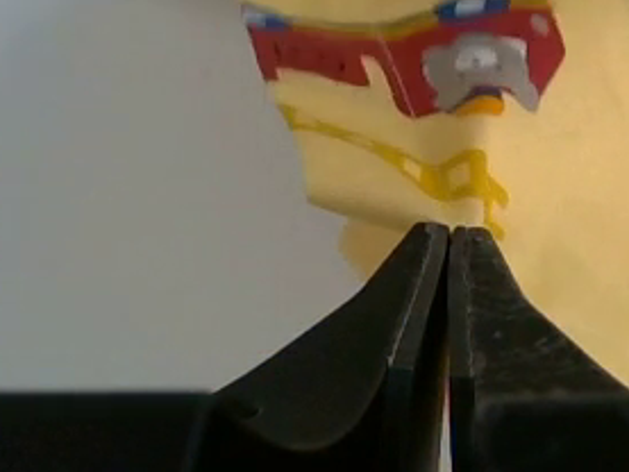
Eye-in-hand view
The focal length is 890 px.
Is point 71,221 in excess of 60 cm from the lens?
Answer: No
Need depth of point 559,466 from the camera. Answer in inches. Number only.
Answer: 1.2
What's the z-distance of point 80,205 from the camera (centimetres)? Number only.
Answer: 40.0
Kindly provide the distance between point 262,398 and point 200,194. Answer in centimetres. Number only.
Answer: 34.7
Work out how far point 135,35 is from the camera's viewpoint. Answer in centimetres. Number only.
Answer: 41.3
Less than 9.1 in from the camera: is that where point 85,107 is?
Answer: No
